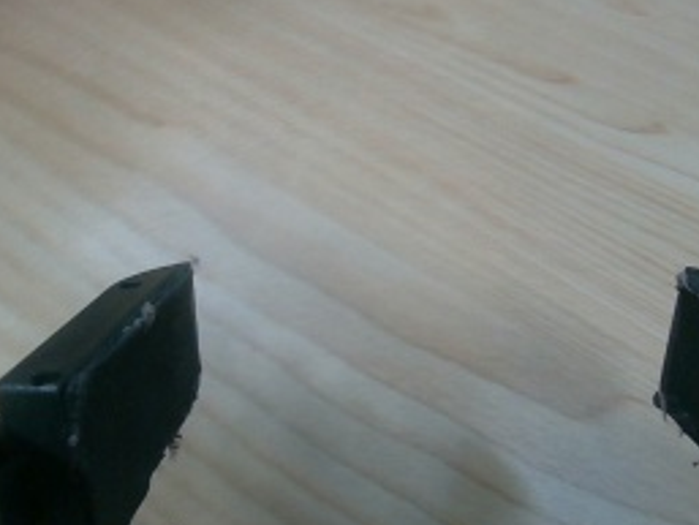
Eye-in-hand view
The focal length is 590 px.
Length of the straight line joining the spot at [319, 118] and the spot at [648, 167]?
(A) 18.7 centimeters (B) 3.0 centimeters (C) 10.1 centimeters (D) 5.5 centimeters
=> C
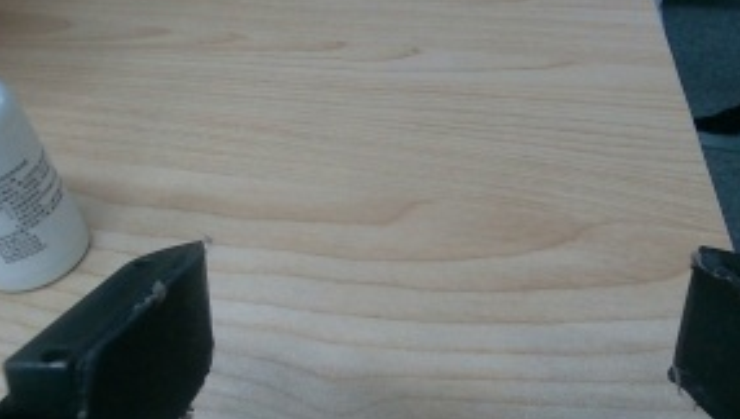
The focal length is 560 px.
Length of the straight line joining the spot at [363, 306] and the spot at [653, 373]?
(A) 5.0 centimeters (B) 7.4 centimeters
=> B
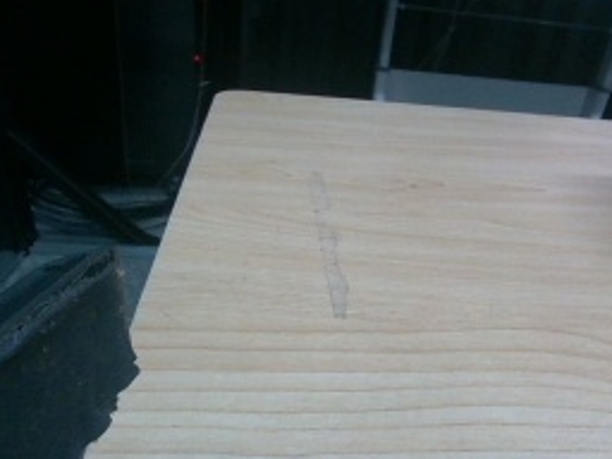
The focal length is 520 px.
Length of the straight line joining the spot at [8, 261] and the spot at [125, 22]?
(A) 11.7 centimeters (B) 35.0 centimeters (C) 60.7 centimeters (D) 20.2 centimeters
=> C
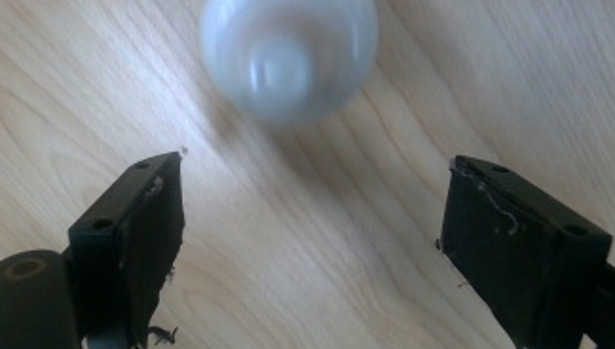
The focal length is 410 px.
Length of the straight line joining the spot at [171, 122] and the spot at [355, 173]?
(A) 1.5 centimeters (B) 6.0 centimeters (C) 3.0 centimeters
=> B
